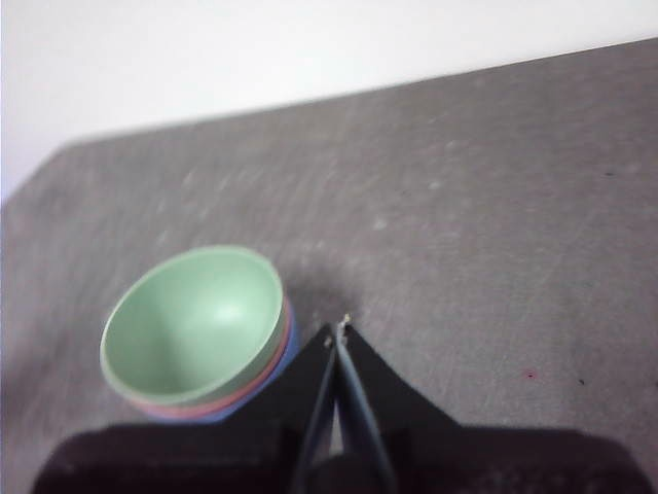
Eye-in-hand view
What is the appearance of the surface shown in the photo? A flat, speckled grey-brown surface
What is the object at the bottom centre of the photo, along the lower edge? It is a dark gripper with its fingers pointing towards the middle of the scene.
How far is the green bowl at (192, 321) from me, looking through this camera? 18.3 inches
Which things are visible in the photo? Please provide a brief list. Stacked bowls, a dark gripper, a grey-brown surface
